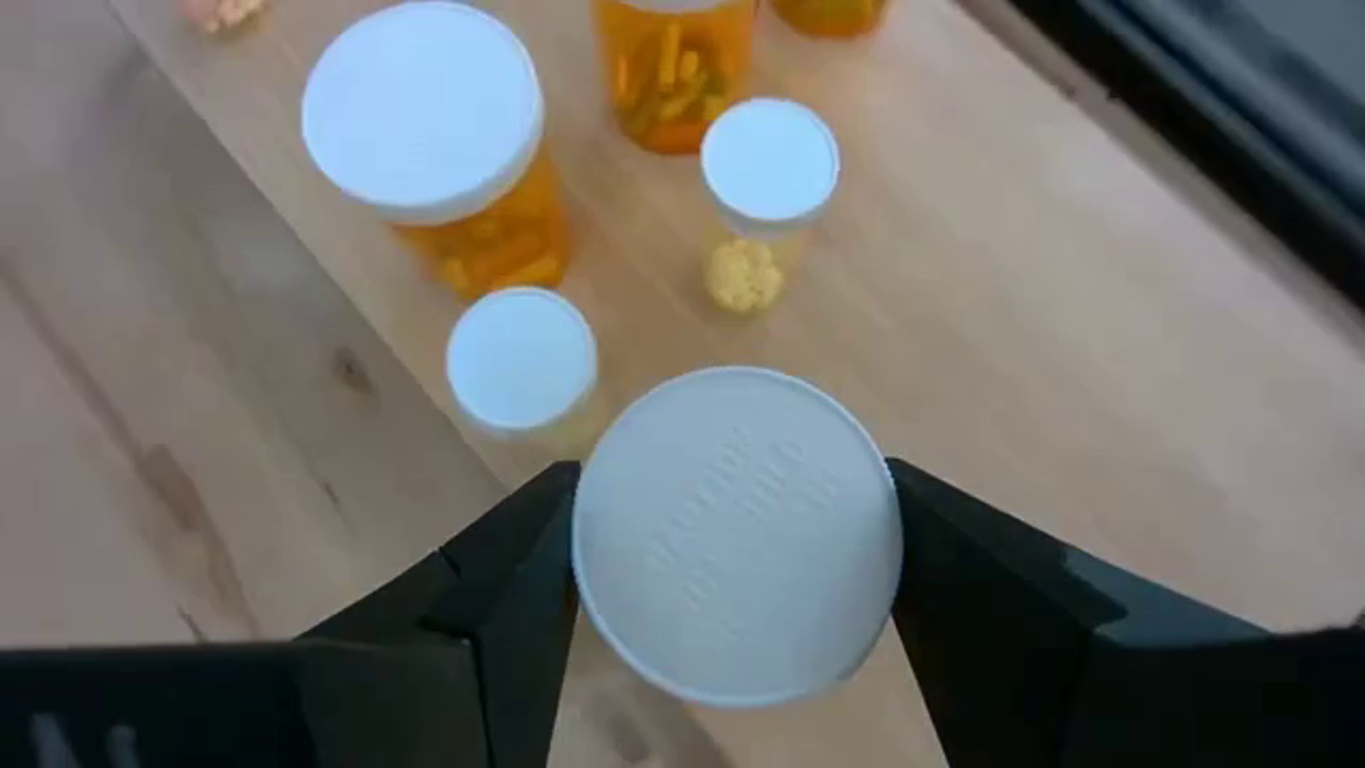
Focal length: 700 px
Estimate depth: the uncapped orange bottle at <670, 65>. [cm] 16.9
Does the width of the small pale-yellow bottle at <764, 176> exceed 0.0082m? Yes.
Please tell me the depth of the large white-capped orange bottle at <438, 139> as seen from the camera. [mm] 126
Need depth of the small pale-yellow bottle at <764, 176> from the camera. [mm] 130
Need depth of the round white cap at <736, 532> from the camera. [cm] 9.1
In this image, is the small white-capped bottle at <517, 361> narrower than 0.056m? Yes.
